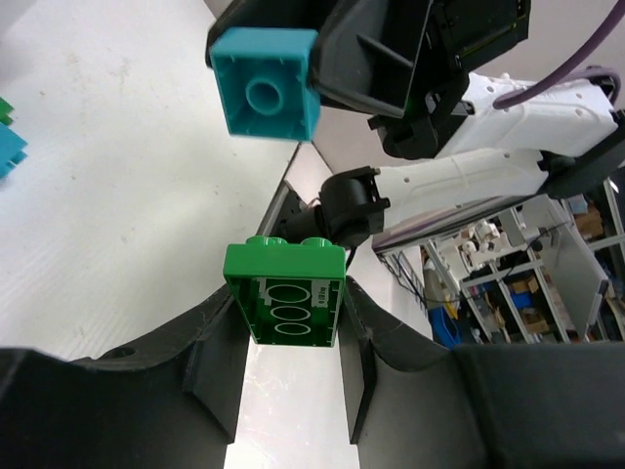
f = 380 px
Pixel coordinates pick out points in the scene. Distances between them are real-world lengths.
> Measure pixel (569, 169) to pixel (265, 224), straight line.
36.6 cm.
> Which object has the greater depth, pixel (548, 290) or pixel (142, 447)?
Pixel (548, 290).
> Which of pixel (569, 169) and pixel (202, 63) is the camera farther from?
Pixel (202, 63).
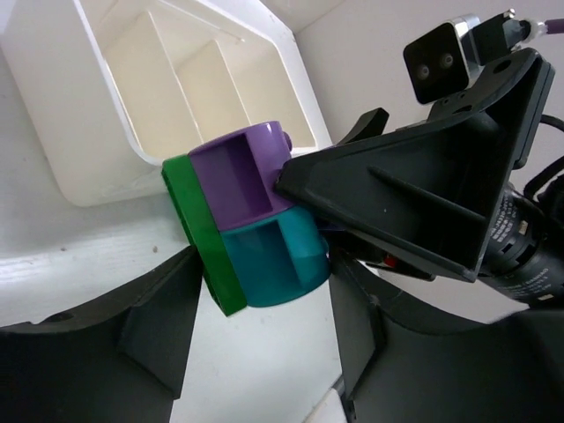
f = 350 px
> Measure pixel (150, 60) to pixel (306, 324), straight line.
33.2 cm.
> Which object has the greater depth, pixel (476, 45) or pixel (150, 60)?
Pixel (150, 60).
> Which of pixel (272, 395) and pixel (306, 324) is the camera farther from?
Pixel (306, 324).
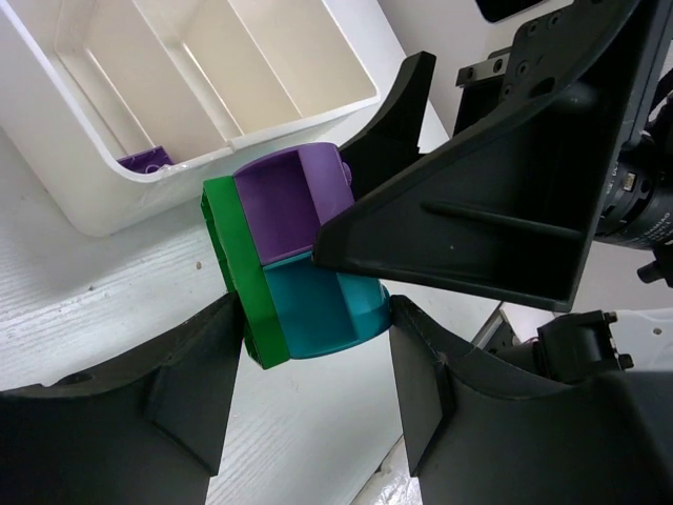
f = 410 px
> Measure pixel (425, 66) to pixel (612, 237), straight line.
12.8 cm.
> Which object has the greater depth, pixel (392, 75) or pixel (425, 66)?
Pixel (392, 75).
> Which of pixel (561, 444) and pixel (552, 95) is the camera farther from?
Pixel (552, 95).
